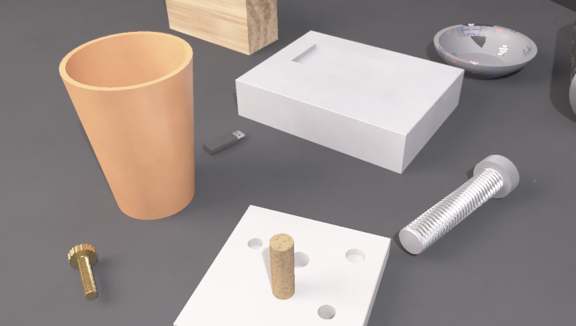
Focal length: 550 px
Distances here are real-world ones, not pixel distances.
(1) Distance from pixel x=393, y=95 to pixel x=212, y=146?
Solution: 0.128 meters
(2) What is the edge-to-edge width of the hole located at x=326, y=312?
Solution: 0.008 meters
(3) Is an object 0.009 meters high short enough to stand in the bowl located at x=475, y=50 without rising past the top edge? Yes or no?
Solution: Yes
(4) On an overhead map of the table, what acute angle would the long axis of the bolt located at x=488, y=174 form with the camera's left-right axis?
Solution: 41°
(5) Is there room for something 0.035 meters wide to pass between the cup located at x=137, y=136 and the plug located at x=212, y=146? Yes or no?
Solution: No
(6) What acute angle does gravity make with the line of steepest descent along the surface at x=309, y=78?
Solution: 90°
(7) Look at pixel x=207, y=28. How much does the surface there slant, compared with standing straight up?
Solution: 0°
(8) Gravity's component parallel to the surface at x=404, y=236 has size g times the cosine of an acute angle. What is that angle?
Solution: 0°
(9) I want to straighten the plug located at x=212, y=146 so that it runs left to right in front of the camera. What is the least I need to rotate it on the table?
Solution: 41°
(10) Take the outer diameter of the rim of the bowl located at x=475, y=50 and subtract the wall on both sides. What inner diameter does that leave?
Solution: 0.074 meters
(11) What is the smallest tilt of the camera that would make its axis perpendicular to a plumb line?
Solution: 37°
